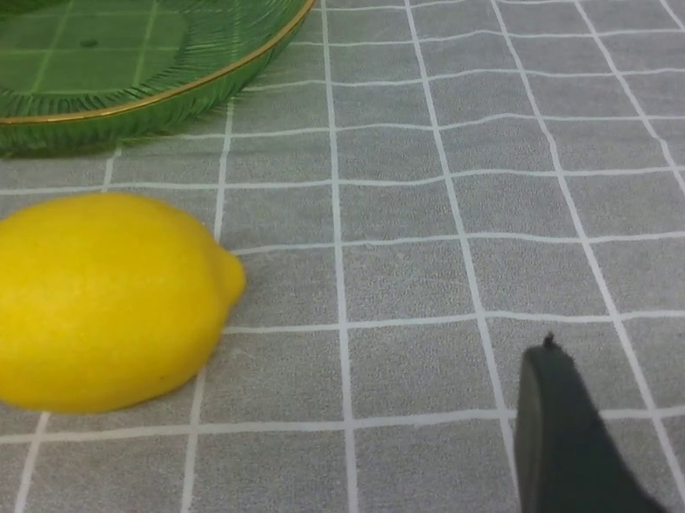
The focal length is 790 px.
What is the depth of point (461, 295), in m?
0.280
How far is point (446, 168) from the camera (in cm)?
33.3
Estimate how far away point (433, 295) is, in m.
0.280
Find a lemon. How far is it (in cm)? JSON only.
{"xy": [85, 296], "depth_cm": 21.6}
